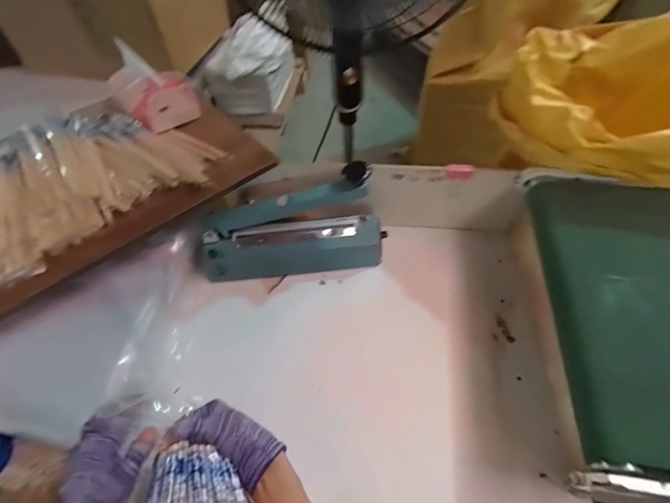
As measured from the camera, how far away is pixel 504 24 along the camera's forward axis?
1128 millimetres

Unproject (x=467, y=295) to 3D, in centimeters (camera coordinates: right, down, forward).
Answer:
(22.4, 7.4, 61.3)

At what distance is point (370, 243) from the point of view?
2.054 feet

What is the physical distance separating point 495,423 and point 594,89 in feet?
2.09

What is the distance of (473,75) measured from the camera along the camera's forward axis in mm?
1199

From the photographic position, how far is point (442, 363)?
553mm

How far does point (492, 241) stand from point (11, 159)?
31.52 inches

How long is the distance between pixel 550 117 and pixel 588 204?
135 millimetres

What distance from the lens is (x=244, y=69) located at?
1373 millimetres

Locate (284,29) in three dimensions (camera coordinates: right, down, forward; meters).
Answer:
(-0.201, -0.890, 1.448)

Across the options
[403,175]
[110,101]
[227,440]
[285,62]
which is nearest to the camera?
[227,440]

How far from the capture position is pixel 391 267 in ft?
2.12

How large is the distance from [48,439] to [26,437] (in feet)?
0.12

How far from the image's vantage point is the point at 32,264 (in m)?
0.47

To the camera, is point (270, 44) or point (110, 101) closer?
point (110, 101)

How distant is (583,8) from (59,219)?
143.9 centimetres

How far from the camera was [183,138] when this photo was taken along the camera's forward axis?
2.171ft

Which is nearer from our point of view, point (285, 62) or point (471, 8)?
point (471, 8)

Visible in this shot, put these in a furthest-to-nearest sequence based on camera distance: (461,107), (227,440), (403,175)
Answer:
1. (461,107)
2. (403,175)
3. (227,440)

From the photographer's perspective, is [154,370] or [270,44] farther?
[270,44]

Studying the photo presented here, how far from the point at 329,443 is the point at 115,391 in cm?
28.3

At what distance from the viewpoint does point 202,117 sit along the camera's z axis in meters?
0.68

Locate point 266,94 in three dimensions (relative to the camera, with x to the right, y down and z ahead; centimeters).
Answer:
(-27.7, -63.6, 147.0)
